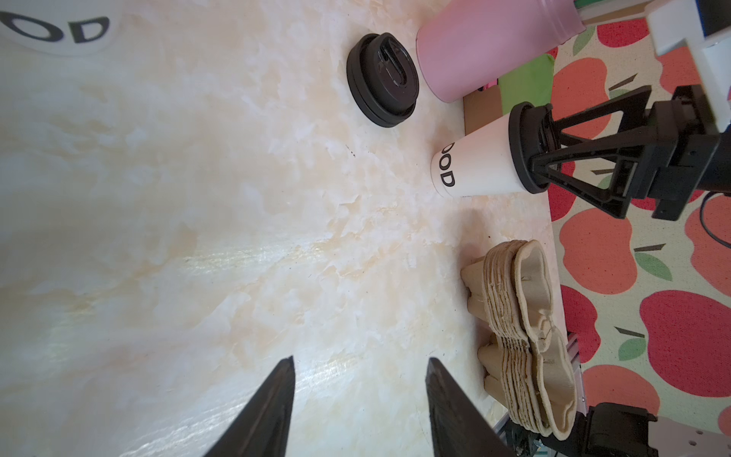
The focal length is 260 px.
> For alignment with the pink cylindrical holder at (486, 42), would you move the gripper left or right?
right
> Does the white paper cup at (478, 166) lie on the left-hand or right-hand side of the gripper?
right
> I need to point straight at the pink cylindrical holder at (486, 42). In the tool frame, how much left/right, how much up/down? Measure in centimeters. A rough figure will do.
14 cm to the right and 13 cm up
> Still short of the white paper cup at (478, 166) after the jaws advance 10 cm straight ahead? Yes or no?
yes
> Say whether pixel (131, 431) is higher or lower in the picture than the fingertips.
lower
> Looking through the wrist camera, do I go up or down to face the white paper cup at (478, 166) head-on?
up
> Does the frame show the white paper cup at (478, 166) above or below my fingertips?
above
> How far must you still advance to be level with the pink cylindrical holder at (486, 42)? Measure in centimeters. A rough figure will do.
roughly 28 cm
